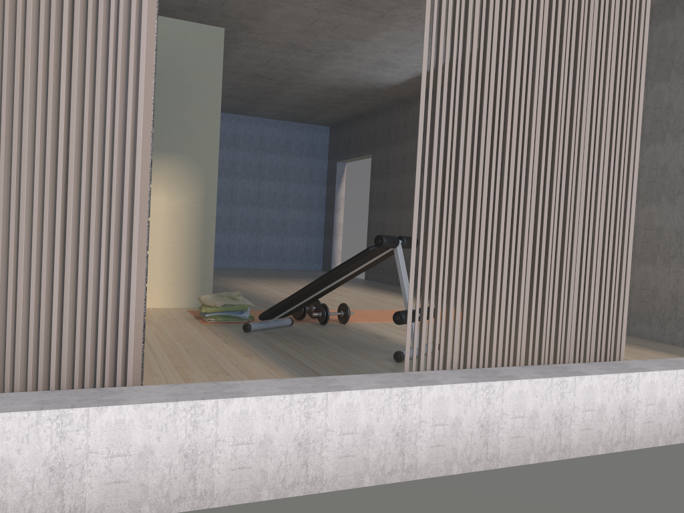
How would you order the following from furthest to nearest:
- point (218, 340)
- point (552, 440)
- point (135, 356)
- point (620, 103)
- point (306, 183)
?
1. point (306, 183)
2. point (218, 340)
3. point (620, 103)
4. point (552, 440)
5. point (135, 356)

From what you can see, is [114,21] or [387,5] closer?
[114,21]

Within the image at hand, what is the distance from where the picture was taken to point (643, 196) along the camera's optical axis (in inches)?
196

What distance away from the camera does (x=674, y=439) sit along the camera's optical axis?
2444mm

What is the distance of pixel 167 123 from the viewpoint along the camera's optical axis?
203 inches

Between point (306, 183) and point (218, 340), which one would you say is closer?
point (218, 340)

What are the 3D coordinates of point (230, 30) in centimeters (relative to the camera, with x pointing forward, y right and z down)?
(611, -115, -233)

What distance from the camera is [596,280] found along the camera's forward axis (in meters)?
2.50

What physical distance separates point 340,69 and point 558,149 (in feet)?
17.7

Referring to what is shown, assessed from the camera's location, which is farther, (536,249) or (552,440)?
(536,249)

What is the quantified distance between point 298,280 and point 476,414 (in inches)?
270

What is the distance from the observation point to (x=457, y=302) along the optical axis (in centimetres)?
222

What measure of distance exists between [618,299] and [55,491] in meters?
2.25

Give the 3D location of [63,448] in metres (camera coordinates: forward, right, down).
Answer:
(1.51, -0.71, 0.49)

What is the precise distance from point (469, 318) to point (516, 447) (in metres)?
0.49

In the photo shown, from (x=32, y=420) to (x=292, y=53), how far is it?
5988 mm

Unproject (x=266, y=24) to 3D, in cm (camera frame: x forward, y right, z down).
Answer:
(587, -74, -230)

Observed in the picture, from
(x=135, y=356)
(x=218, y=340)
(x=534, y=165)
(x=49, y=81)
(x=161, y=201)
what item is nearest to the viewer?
(x=49, y=81)

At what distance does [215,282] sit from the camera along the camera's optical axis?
787 cm

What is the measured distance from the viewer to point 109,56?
5.54 ft

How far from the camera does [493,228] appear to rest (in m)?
2.27

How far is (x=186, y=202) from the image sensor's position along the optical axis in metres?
5.25

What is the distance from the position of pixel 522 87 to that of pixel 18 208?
1795 millimetres
